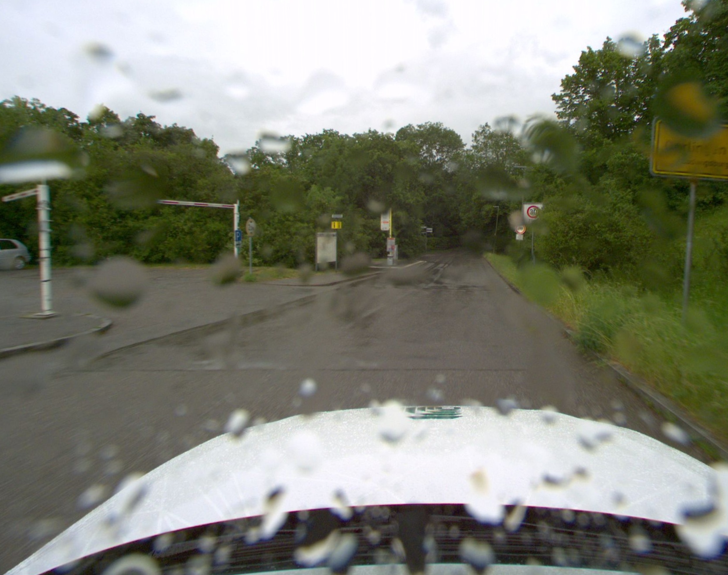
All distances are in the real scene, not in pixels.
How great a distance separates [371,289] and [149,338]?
8411 mm

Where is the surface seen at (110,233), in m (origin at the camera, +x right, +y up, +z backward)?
(-12.21, 2.72, -22.64)

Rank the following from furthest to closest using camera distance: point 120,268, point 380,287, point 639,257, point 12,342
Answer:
1. point 120,268
2. point 380,287
3. point 639,257
4. point 12,342

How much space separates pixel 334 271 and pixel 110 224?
11.1m

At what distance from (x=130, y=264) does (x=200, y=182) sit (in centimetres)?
539

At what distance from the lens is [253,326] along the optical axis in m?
8.51

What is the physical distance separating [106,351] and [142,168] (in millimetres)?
18258

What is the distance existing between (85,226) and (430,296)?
18.3 m

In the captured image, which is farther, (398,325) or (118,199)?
(118,199)

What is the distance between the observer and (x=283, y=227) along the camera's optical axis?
22.5 metres

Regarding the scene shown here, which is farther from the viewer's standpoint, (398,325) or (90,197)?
(90,197)

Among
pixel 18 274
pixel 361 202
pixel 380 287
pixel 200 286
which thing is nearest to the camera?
pixel 200 286

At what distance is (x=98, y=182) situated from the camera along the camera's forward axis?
2296 cm

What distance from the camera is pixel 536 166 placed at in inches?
946

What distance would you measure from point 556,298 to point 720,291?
11.1 ft

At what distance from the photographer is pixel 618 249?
457 inches

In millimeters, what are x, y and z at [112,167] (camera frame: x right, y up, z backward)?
(-12828, 6253, -23522)

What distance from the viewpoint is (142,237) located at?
23.8 metres

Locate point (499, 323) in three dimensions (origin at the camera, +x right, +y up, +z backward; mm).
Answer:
(2656, -683, -8053)

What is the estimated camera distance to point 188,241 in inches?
864

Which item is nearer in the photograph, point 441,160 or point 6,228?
point 6,228

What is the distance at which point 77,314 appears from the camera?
9100 millimetres

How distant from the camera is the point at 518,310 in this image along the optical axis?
31.7 ft
